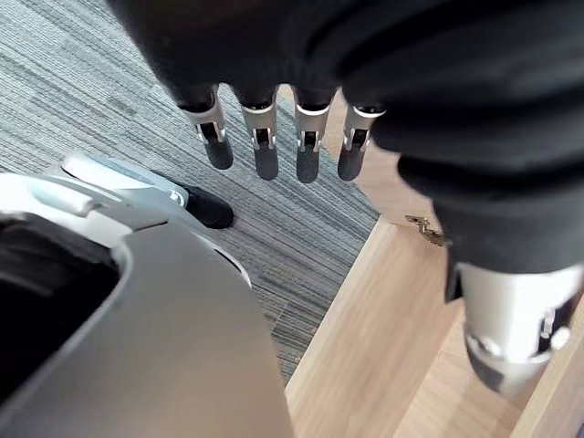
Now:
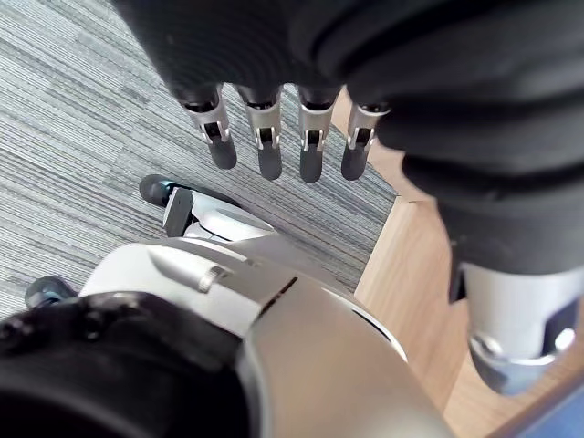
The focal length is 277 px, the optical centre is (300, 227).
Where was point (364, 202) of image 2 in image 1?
[348, 218]
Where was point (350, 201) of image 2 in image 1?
[335, 217]
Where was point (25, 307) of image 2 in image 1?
hidden
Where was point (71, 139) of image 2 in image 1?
[56, 149]
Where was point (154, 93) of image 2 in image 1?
[142, 105]
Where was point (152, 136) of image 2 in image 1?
[139, 148]
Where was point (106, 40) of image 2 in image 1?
[94, 48]
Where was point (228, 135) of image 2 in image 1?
on the gripper
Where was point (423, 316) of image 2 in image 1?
[394, 330]
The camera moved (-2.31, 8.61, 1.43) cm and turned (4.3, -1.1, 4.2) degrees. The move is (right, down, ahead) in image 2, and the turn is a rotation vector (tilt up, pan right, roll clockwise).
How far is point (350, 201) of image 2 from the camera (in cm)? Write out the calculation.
Same point in image 1: (335, 217)
Lens distortion: small
Without the rotation = (335, 217) rotated by (-4.3, 1.1, -4.2) degrees = (340, 235)
Parallax in y = 235 - 201 = 34 px
Pixels from centre = 235 - 227 = 8 px
Depth = (focal length * move down - pixels from centre * move ahead) / parallax = (277 * 8.61 - 8 * 1.43) / 34 = (2384.97 - 11.44) / 34 = 2373.53 / 34 = 69.8 cm
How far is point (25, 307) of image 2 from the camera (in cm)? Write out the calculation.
Same point in image 1: hidden, so can't triangulate
Depth by eye ≈ 46.7 cm
